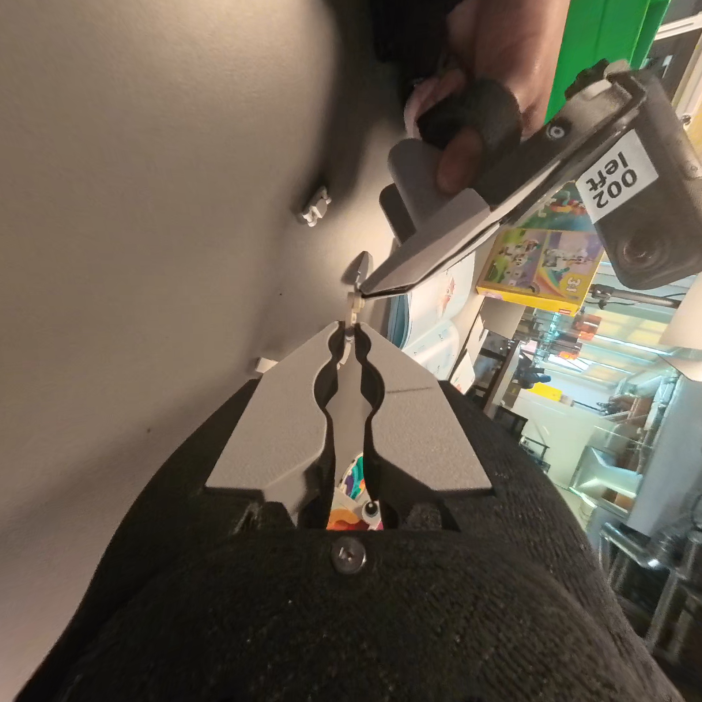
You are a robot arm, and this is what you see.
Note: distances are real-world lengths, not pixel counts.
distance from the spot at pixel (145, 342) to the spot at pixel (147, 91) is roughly 8 centimetres
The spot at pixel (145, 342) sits 12 centimetres from the camera.
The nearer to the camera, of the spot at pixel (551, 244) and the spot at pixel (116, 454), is the spot at pixel (116, 454).
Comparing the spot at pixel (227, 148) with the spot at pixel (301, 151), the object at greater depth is the spot at pixel (301, 151).
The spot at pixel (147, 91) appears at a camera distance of 9 centimetres.
